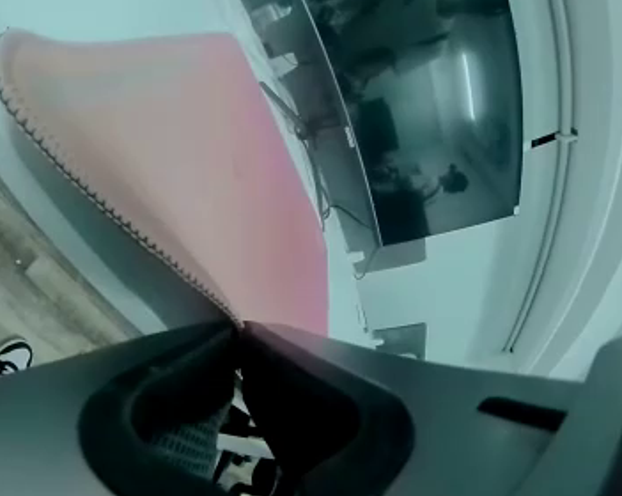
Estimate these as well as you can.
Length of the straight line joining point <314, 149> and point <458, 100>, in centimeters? 31.5 cm
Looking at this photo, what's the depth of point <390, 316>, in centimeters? 122.9 cm
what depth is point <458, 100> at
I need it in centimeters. 45.6 cm
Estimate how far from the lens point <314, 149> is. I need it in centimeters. 59.8 cm
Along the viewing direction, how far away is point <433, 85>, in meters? 0.440 m
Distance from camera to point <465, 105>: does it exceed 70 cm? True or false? False
